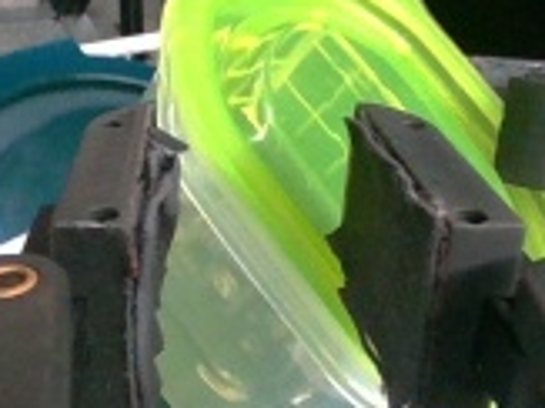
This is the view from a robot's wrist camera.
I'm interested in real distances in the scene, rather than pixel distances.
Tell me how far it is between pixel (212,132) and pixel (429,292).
~1.7in
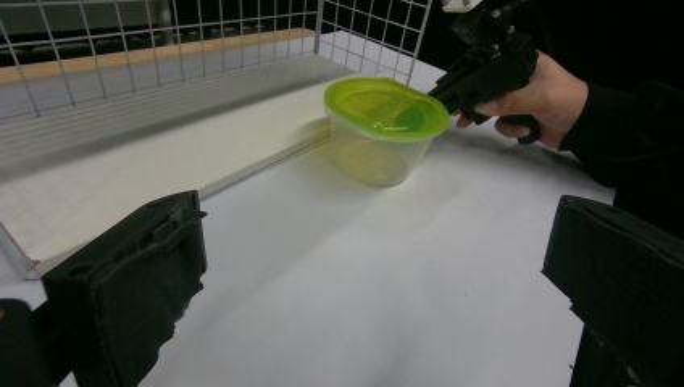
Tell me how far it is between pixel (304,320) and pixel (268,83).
~11.3in
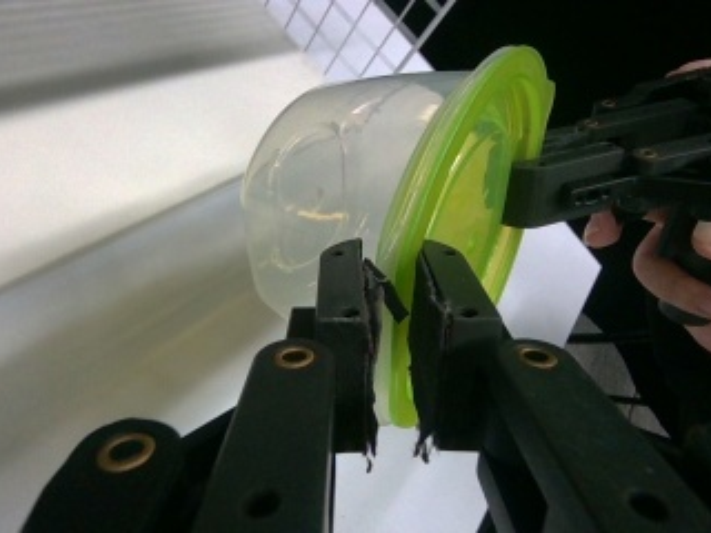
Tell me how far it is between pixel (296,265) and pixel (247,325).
~4.7in
